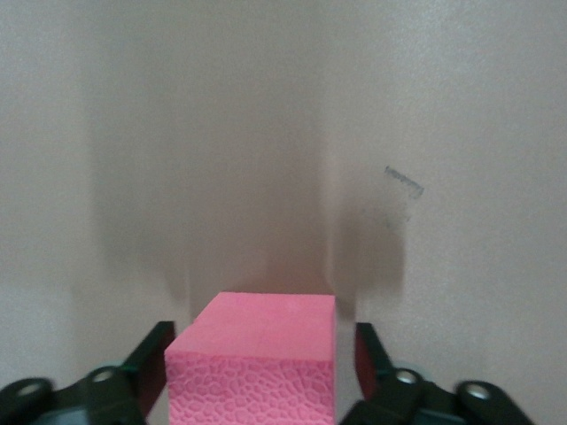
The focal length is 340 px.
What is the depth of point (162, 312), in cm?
18.4
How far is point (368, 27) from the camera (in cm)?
14.8
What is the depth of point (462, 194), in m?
0.152
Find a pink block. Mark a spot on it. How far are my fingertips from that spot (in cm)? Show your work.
Where the fingertips would meet: at (264, 346), depth ≈ 16.4 cm
Pink block: at (252, 362), depth ≈ 10.8 cm
Forward = object depth - fingertip depth = 10.8 - 16.4 = -5.6 cm
Right of the fingertips ≈ 0.0 cm
Down from the fingertips ≈ -1.6 cm
Straight-line distance = √(forward² + right² + down²) = √((-5.6)² + 0.0² + (-1.6)²) = 5.8 cm
